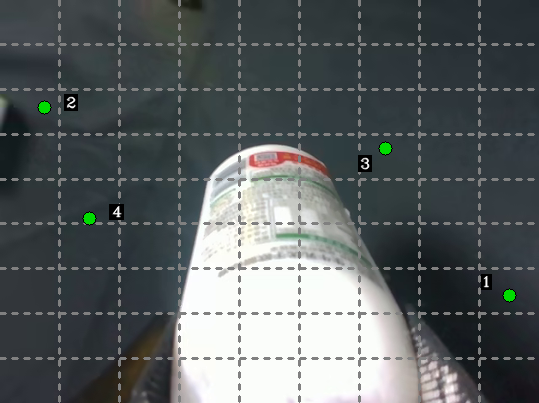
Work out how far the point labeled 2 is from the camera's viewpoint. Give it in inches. 14.2
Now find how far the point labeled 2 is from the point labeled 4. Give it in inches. 3.3
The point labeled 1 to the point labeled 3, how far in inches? 4.8
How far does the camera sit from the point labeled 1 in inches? 13.0
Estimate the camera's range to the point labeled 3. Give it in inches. 13.0
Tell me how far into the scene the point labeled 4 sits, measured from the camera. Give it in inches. 14.4
